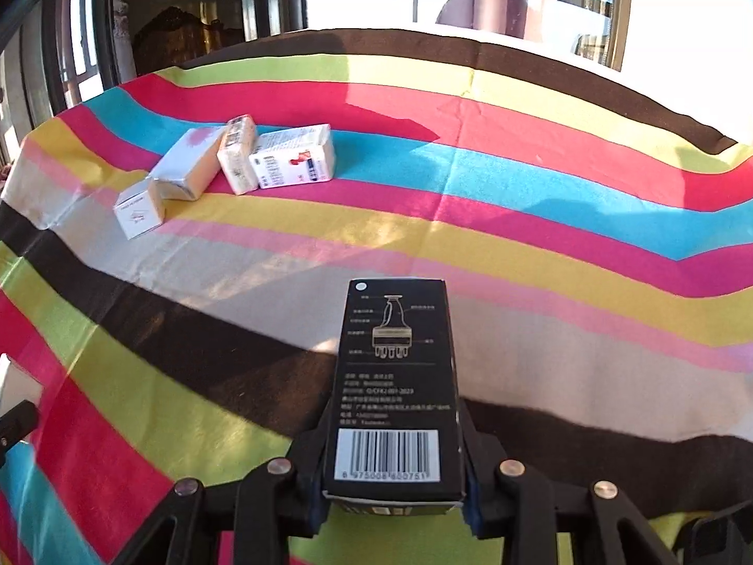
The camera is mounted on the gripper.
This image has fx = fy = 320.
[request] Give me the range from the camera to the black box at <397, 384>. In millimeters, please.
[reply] Close to 95 millimeters.
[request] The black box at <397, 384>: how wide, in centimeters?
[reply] It measures about 3.7 centimeters.
